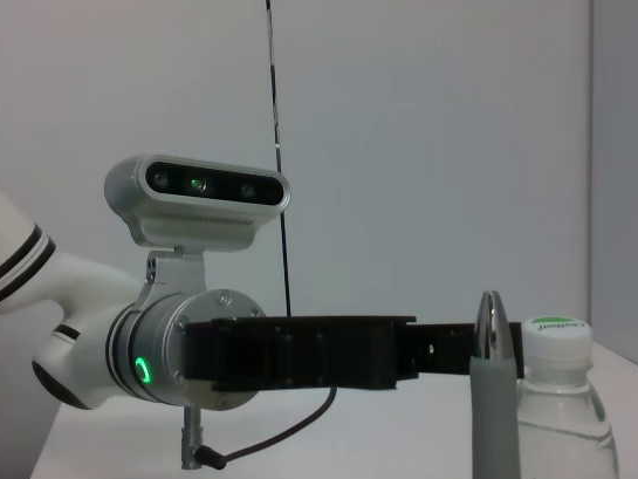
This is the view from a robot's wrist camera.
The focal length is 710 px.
1. Depth to the point at 241,419, please.
Roughly 26.0 inches.
2. Let me know the depth of the point at 354,79.
Roughly 30.3 inches.
3. Using depth, how far is the point at 91,1 from the point at 349,458?
Roughly 20.2 inches.
4. Depth reading at the point at 210,156?
Roughly 30.4 inches.
5. Which would the camera see as farther away: the point at 349,458 or the point at 221,95?
The point at 221,95.
